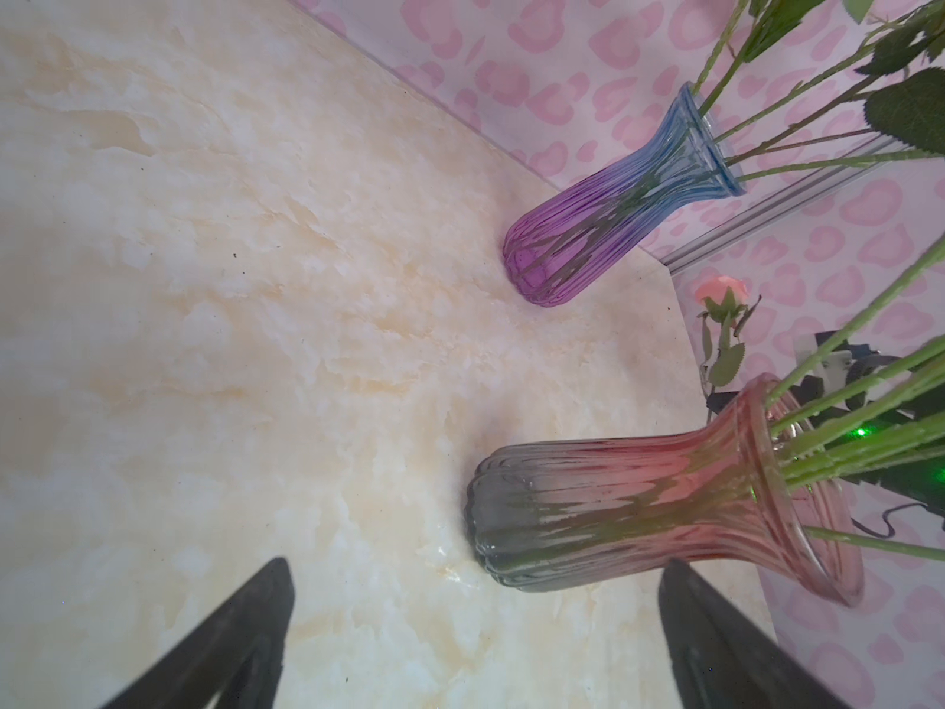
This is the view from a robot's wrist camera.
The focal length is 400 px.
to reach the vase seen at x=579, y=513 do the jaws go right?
yep

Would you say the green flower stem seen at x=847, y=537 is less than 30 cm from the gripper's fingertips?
yep

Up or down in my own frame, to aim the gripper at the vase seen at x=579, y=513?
down

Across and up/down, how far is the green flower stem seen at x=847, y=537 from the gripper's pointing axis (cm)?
18.8 cm to the right, 7.6 cm down

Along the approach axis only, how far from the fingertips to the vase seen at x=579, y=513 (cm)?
11.8 cm

